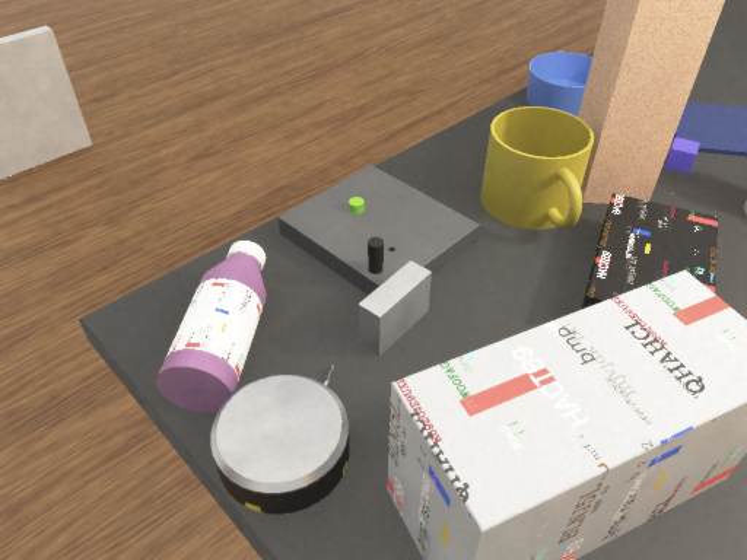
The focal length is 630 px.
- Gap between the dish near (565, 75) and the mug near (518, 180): 127 millimetres
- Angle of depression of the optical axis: 44°
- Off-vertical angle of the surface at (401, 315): 0°
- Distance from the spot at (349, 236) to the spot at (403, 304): 105 millimetres
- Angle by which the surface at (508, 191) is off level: 90°
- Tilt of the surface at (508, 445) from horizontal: 0°
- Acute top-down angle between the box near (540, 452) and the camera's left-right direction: 25°
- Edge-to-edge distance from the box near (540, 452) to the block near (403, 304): 99 millimetres
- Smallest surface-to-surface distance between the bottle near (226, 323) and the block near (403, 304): 75 millimetres
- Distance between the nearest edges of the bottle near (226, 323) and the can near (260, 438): 5 millimetres
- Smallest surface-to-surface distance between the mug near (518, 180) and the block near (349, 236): 39 millimetres
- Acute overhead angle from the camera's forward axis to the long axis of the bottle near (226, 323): 7°
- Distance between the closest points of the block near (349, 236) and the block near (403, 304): 4 millimetres
